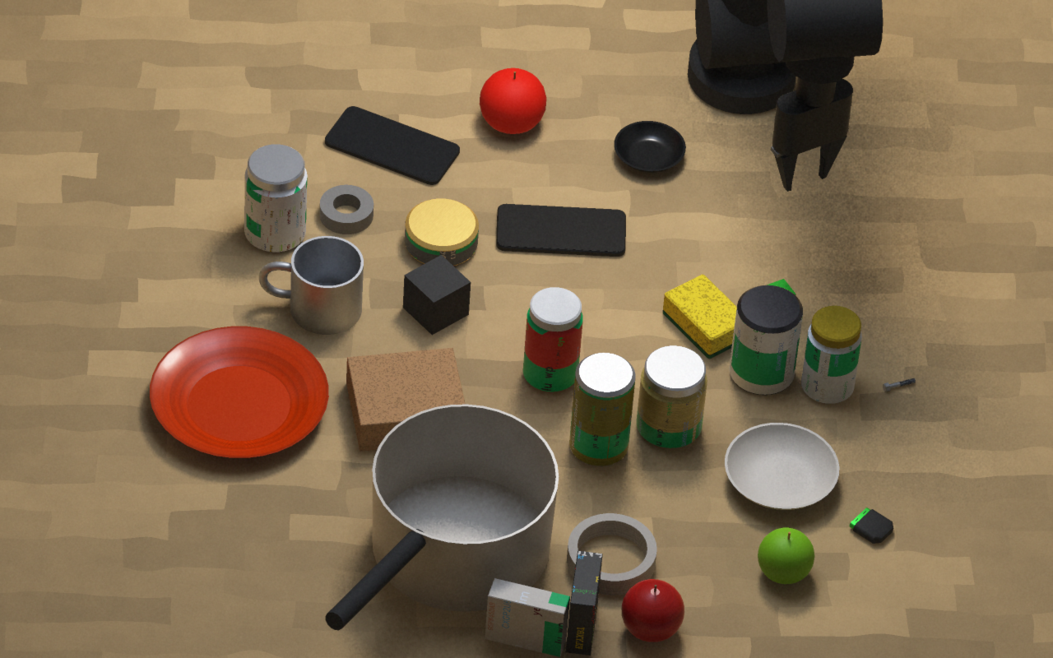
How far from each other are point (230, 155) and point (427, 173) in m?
0.233

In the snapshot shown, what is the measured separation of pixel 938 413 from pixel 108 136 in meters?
1.037

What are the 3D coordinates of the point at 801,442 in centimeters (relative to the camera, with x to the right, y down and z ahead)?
(30.6, 12.7, 508.0)

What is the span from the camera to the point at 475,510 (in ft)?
16.403

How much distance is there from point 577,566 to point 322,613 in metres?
0.282

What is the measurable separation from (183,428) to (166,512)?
0.373 feet

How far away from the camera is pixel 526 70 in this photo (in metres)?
5.492

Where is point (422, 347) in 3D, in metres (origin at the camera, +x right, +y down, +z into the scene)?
(-0.118, 0.021, 5.169)

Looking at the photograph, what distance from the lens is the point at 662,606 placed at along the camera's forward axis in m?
4.848

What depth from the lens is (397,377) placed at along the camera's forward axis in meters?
5.075

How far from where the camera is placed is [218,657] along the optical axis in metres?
4.844

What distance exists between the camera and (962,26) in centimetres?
558.5

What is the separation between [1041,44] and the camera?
5571 mm

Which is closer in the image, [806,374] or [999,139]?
[806,374]

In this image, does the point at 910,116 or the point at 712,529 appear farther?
the point at 910,116

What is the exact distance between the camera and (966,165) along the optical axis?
17.774 feet
